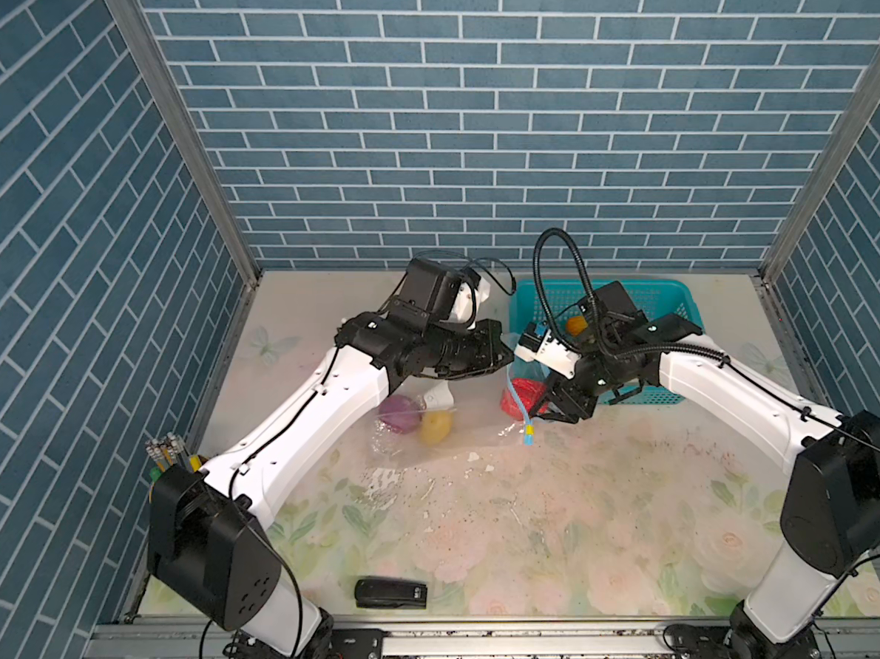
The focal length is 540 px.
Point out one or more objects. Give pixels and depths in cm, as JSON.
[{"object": "black rectangular device", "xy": [368, 593], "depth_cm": 77.7}]
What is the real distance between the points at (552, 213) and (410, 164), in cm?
31.0
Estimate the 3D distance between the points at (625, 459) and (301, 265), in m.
0.83
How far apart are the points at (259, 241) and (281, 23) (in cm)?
49.2
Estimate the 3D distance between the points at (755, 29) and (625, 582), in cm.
89.2
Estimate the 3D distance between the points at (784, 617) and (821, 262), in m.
0.74
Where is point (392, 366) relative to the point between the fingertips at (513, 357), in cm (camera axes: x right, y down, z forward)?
-13.3, -0.6, -23.5
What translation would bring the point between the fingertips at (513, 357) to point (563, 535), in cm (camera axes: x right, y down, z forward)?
8.3, 28.8, 7.8
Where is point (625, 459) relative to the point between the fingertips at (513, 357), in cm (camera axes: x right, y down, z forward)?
20.4, 19.1, 16.7
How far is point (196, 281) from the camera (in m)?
1.05
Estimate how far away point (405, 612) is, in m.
0.79
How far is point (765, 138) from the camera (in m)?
1.02
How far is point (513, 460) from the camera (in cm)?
94.8
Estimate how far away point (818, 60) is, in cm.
90.7
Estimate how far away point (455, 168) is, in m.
1.06
